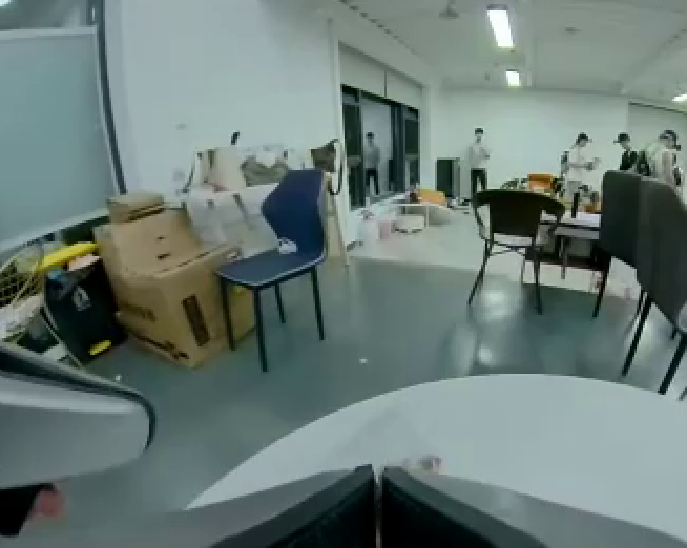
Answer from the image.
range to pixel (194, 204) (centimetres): 176
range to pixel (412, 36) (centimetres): 403
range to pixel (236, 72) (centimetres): 228
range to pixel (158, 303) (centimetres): 136
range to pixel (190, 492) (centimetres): 82
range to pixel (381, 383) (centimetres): 126
